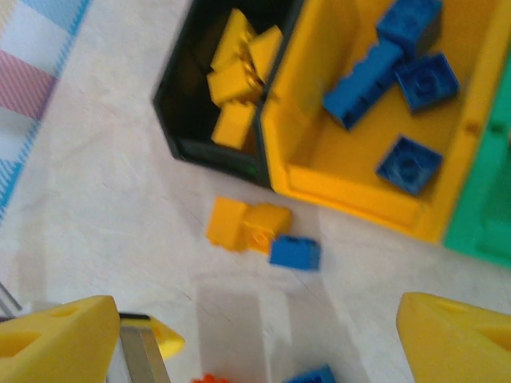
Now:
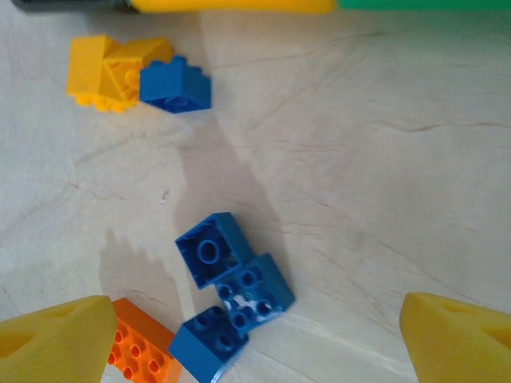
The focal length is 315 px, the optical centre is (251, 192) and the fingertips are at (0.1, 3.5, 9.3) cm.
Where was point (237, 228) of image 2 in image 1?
[334, 381]
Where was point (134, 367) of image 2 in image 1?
out of view
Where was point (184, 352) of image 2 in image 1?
out of view
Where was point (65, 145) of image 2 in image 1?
[184, 262]
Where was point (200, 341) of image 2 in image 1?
out of view
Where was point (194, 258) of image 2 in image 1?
out of view
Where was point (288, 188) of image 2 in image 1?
[380, 357]
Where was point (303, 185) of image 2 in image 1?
[393, 358]
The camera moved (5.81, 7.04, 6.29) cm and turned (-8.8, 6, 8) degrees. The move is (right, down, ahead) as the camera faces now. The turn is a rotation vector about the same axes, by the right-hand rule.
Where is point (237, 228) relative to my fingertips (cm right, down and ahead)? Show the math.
In image 1: (334, 381)
Lens distortion: small
Without the rotation = (334, 381) rotated by (8.8, -6, -8) degrees = (315, 307)
Disparity in y = 307 − 228 = 79 px
Pixels from centre = 307 − 192 = 115 px
Depth = (focal length × move down − pixels from centre × move ahead) / disparity = (315 × 7.04 − 115 × 6.29) / 79 = (2217.6 − 723.35) / 79 = 1494.25 / 79 = 18.9 cm
Right of the camera = (x − centre x) × depth / focal length = (237 − 251) × 18.9 / 315 = -0.8 cm
Down from the camera = (y − centre y) × depth / focal length = (228 − 192) × 18.9 / 315 = 2.2 cm
Offset = (right, down, depth) − fingertips = (-0.8, 2.2, 18.9) − (0.1, 3.5, 9.3) = (-0.9, -1.3, 9.6) cm
If I closed now, would that point be between the fingertips? no
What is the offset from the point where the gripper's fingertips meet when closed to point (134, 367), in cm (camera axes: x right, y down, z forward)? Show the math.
In image 1: out of view, so can't triangulate
Depth by eye ≈ 19.6 cm
Right of the camera ≈ -7.4 cm
Down from the camera ≈ 11.0 cm
Offset = (right, down, depth) − fingertips = (-7.4, 11.0, 19.6) − (0.1, 3.5, 9.3) = (-7.5, 7.5, 10.3) cm
If I closed now, would that point be between the fingertips? no
